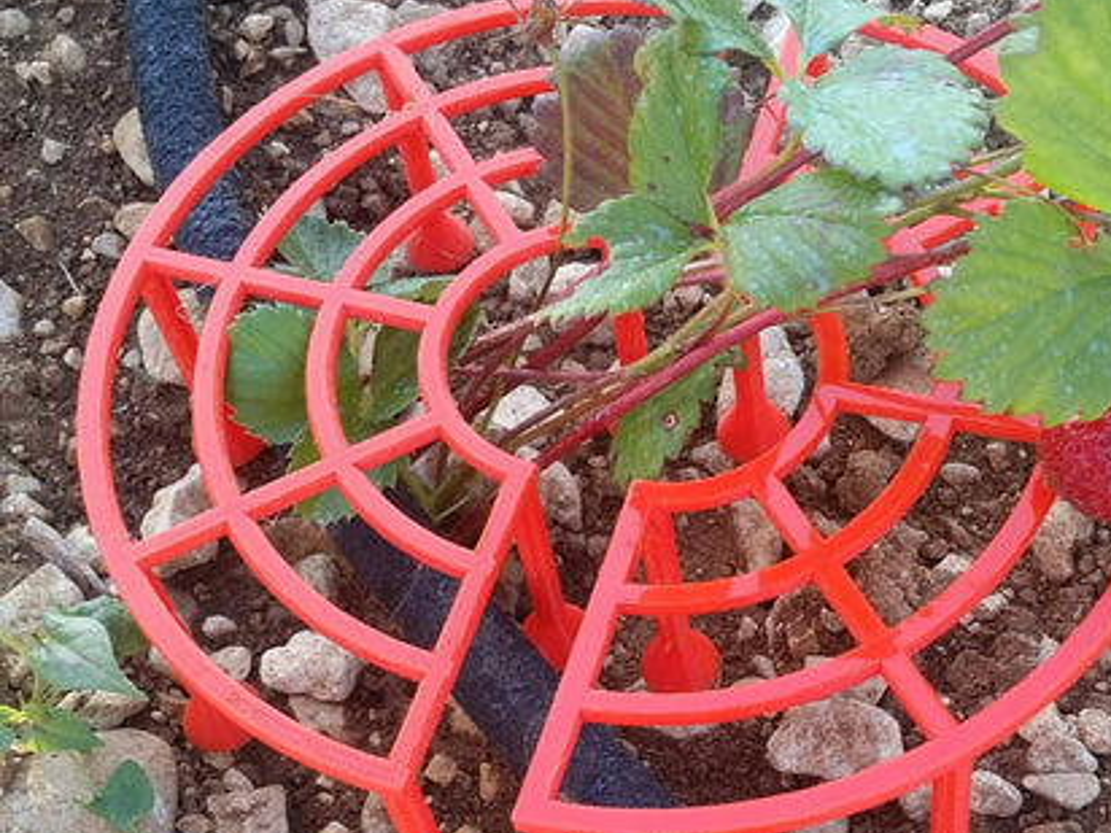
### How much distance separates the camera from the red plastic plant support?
about 20.9 inches

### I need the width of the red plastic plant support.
about 7.3 inches

